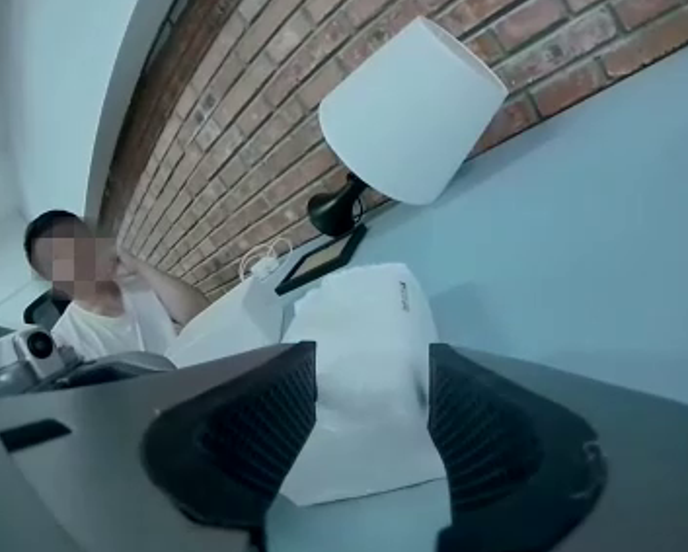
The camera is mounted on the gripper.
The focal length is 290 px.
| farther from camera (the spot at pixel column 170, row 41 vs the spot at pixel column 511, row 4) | The spot at pixel column 170, row 41. |
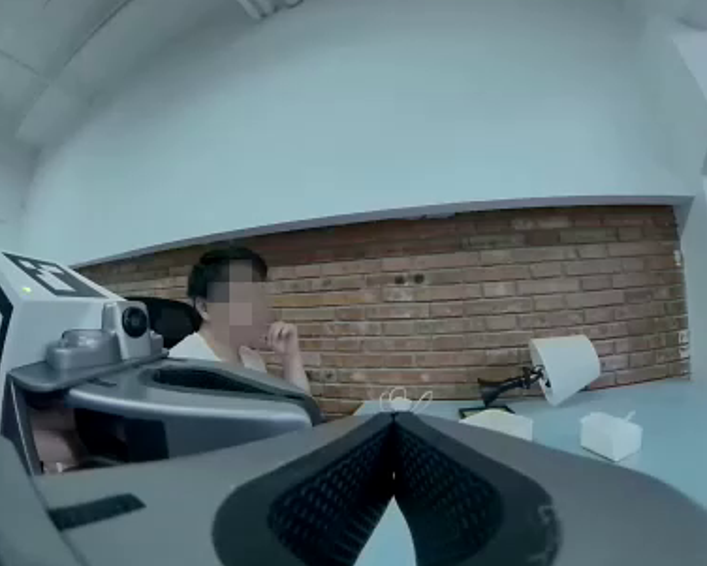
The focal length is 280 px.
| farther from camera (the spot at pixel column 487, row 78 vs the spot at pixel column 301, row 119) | The spot at pixel column 301, row 119. |
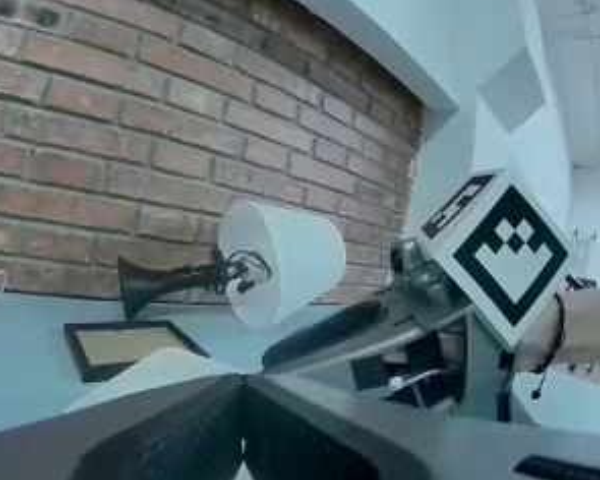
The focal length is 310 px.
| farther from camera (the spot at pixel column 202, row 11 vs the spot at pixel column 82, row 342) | The spot at pixel column 202, row 11. |
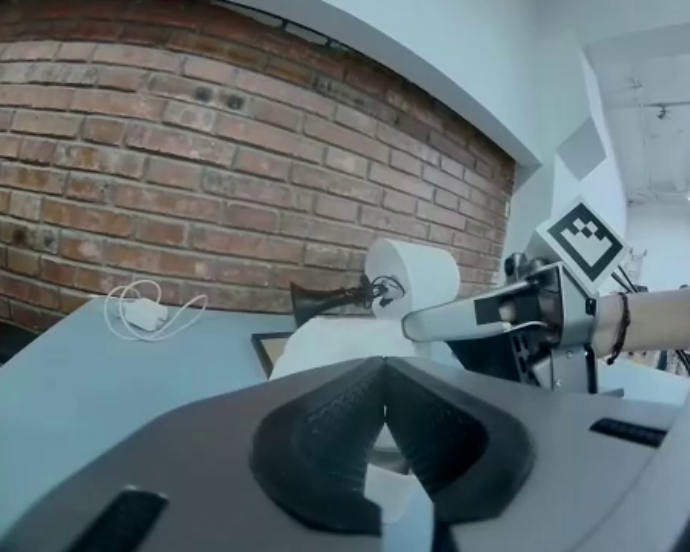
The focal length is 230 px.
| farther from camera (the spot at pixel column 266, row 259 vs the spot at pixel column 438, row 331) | The spot at pixel column 266, row 259. |
